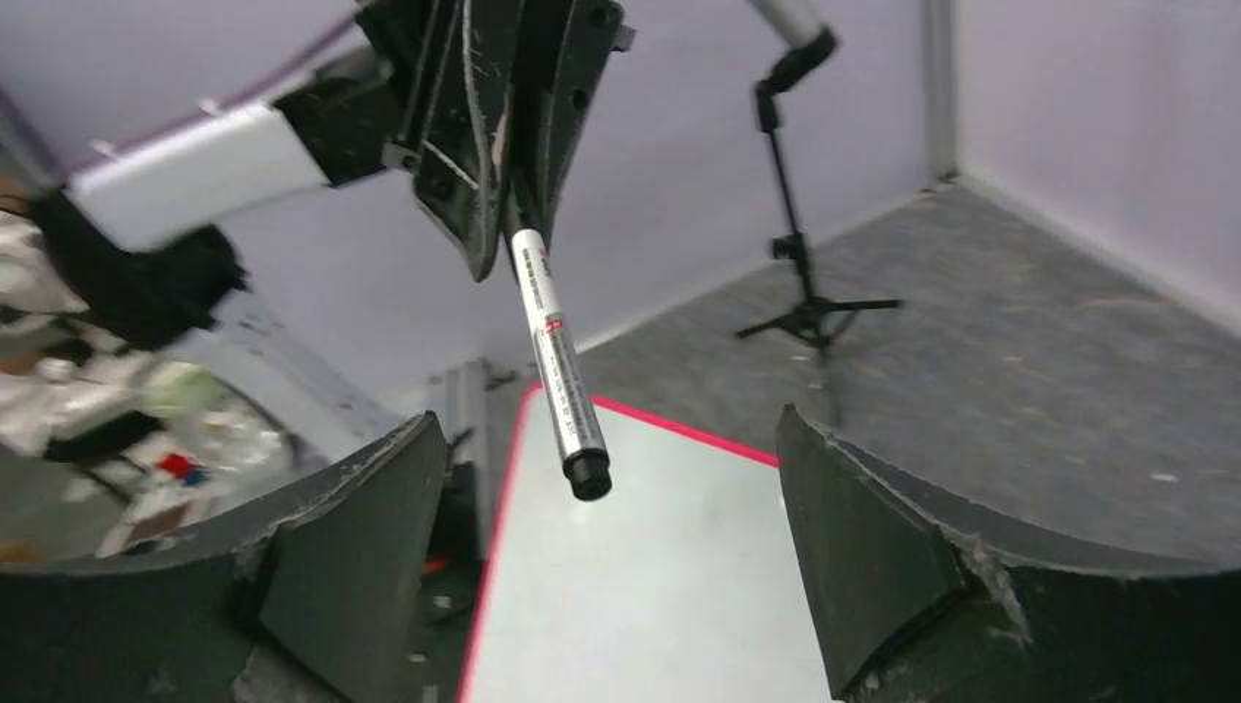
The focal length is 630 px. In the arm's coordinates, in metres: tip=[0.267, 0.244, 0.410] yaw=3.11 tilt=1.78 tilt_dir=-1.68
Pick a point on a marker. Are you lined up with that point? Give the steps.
Marker: pixel (556, 359)
Where the gripper would land if lowered vertically: (610, 424)
Gap right in the image ≈ -0.012 m
Gap up in the image ≈ 0.020 m
Image right, in the arm's axes = (cos(yaw), sin(yaw)) = (cos(3.11), sin(3.11)) = (-1.000, 0.032)
Image up, in the arm's axes = (-sin(yaw), cos(yaw)) = (-0.032, -1.000)
Move = gap right * image right + gap up * image up = -0.012 * (-1.000, 0.032) + 0.020 * (-0.032, -1.000) = (0.011, -0.020) m
Goal = tip + move = (0.267, 0.244) + (0.011, -0.020) = (0.278, 0.224) m
Distance to move = sqrt(0.011^2 + (-0.020)^2) = 0.023 m
Lined up (within 0.02 m)? 0.023 >= 0.02, so no
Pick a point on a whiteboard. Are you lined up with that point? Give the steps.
Whiteboard: pixel (659, 588)
Where the gripper would land if lowered vertically: (610, 424)
Gap right in the image ≈ -0.060 m, ignoring height (the point only appears right of the landing spot because of the viewpoint)
Gap up in the image ≈ 0.110 m, ignoring height (the point only appears below the landing spot because of the viewpoint)
Image right, in the arm's axes = (cos(yaw), sin(yaw)) = (cos(3.11), sin(3.11)) = (-1.000, 0.032)
Image up, in the arm's axes = (-sin(yaw), cos(yaw)) = (-0.032, -1.000)
Move = gap right * image right + gap up * image up = -0.060 * (-1.000, 0.032) + 0.110 * (-0.032, -1.000) = (0.056, -0.112) m
Goal = tip + move = (0.267, 0.244) + (0.056, -0.112) = (0.323, 0.132) m
Distance to move = sqrt(0.056^2 + (-0.112)^2) = 0.125 m
Lined up (within 0.02 m)? 0.125 >= 0.02, so no
